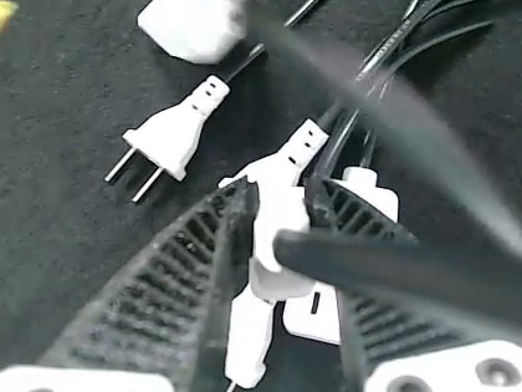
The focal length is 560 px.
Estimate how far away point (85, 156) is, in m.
0.204
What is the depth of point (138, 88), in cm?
21.4
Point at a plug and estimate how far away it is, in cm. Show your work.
Pixel: (167, 140)
Edge pixels: (143, 123), (195, 150)
Size in the image = √((195 − 143)² + (150 − 123)²) = 59 px
Real size ≈ 2.0 cm
Depth = focal length × real size ÷ size in the image = 560 × 2.0 ÷ 59 = 19.0 cm
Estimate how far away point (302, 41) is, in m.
0.219
